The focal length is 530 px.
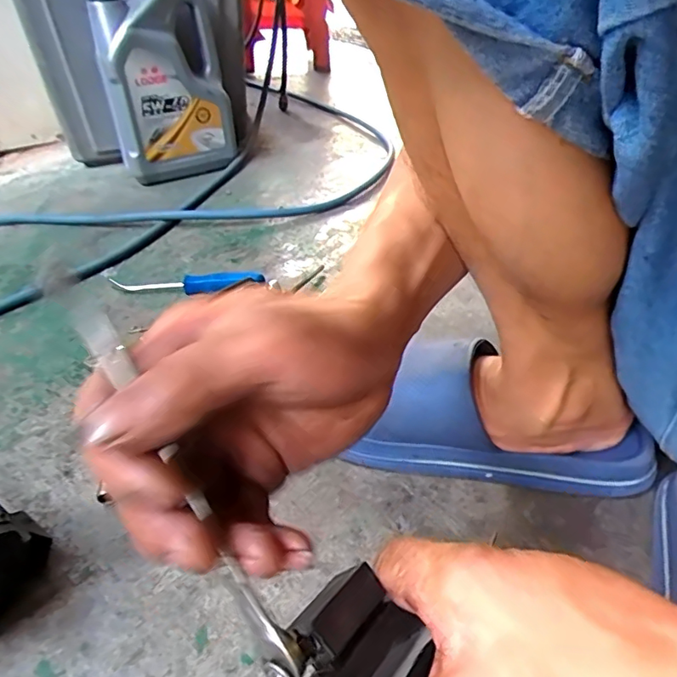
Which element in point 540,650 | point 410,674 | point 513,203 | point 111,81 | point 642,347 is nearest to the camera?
point 540,650

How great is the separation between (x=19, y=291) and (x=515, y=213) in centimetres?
65.6

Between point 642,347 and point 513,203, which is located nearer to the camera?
point 513,203

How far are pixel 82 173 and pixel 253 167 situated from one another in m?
0.314

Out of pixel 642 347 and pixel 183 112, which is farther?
pixel 183 112

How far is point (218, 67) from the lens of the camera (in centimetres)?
92.9

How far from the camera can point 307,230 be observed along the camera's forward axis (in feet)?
2.601

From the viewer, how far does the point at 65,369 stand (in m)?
0.544

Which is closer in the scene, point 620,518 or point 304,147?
point 620,518

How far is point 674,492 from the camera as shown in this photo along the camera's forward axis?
0.383 meters

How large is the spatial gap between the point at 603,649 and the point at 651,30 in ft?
0.516

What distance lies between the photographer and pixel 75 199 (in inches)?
35.95

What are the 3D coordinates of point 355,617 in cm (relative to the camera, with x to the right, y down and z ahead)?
(0.6, 9.4, 17.6)

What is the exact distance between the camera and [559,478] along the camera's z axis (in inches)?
16.14

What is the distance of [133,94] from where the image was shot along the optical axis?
85.2 cm

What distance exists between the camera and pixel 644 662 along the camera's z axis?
0.432 ft

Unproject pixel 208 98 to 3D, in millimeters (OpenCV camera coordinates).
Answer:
(-226, -418, 914)

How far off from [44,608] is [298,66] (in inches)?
73.35

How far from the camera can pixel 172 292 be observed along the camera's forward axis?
2.166 feet

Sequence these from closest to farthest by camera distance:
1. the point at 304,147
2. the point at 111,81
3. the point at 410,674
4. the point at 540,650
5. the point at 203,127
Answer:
the point at 540,650 < the point at 410,674 < the point at 111,81 < the point at 203,127 < the point at 304,147

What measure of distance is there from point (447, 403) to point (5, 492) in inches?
14.50

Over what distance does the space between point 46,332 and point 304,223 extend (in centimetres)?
39.3

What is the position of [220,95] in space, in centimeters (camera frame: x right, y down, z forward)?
(-21.1, -43.4, 93.9)
